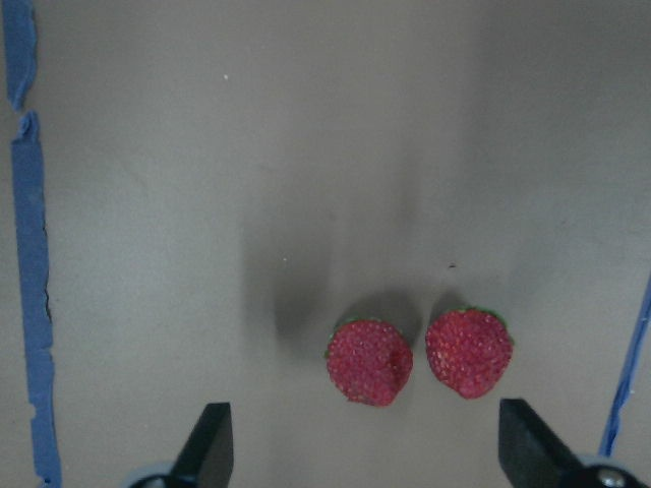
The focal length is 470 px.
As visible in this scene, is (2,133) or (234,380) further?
(234,380)

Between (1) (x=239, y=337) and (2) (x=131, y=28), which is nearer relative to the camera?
(2) (x=131, y=28)

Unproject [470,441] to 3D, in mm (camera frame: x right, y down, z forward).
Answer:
(63, 86, 207)

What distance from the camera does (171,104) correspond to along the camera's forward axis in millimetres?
155

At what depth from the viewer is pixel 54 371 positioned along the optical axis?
17.5cm

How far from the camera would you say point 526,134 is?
173 millimetres

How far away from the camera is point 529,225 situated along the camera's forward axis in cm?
18.3

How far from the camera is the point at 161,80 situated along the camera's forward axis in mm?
153

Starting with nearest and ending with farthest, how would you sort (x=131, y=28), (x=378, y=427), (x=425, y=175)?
1. (x=131, y=28)
2. (x=425, y=175)
3. (x=378, y=427)

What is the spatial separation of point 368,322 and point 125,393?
0.10 metres

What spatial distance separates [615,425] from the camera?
21.4 centimetres

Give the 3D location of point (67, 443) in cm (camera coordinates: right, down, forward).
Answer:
(-10.1, 7.7, 18.3)

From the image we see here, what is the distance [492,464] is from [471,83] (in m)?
0.16

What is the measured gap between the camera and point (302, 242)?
0.17 m

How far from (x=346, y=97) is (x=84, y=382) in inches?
5.61

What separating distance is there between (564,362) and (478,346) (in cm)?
6.2

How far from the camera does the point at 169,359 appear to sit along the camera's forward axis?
17.9 cm

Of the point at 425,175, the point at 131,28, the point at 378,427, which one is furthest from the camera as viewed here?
the point at 378,427

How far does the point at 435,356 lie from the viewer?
0.574 feet

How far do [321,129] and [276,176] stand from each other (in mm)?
23

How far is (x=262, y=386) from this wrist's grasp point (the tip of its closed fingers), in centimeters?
4.6

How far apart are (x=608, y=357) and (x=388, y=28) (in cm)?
16.5

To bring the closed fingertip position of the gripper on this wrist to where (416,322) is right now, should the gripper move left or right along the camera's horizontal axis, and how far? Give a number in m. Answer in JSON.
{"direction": "right", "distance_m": 0.024}

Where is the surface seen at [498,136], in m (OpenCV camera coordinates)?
(0.063, -0.040, 0.172)

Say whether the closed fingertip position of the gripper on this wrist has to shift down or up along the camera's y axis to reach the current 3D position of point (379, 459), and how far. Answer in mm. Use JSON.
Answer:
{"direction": "down", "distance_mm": 34}

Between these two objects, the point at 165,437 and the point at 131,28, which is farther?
the point at 165,437

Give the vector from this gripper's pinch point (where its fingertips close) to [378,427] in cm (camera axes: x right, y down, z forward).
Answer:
(1.0, 1.9, 3.9)
